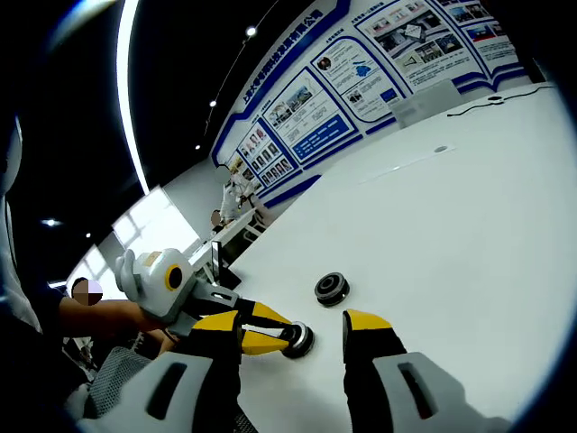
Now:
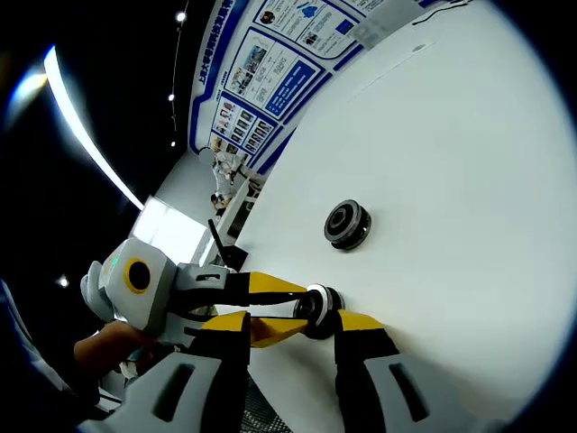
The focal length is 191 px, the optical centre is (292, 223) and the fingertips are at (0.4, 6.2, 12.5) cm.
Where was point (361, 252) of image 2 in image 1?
[336, 309]
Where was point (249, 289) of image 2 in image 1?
[252, 312]
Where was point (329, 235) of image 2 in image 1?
[317, 292]
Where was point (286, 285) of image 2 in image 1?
[278, 317]
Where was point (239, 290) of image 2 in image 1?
[244, 312]
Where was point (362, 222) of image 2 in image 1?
[343, 290]
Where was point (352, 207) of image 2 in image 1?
[339, 278]
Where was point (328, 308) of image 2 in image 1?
[304, 338]
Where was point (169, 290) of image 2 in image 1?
[187, 295]
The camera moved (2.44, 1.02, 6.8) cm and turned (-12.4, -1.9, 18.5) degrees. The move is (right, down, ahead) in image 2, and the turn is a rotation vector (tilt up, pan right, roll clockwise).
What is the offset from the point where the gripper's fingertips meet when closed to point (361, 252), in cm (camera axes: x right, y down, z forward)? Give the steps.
Same point in image 1: (336, 309)
Lens distortion: small
Without the rotation = (336, 309) rotated by (12.4, 1.9, -18.5) degrees = (357, 246)
Shift in y = 246 - 252 = -6 px, too small to triangulate
Depth by eye: about 14.7 cm
Right of the camera: about 5.6 cm
Down from the camera: about 2.4 cm
From the fingertips = (right, down, depth) - fingertips = (5.6, 2.4, 14.7) - (0.4, 6.2, 12.5) = (5.2, -3.8, 2.2) cm
Would closing now pinch that exact spot? no
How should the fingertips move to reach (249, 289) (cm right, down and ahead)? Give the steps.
Same point in image 1: (252, 312)
Lens distortion: too large to triangulate
Depth by eye: about 14.2 cm
Right of the camera: about -3.4 cm
Down from the camera: about 5.2 cm
From the fingertips = (right, down, depth) - fingertips = (-3.4, 5.2, 14.2) - (0.4, 6.2, 12.5) = (-3.8, -1.0, 1.7) cm
Would closing now pinch that exact spot? no
